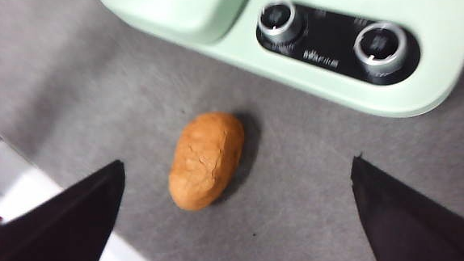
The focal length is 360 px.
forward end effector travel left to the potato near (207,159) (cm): 16.6
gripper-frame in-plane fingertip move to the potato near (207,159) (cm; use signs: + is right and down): -2.7, 10.4
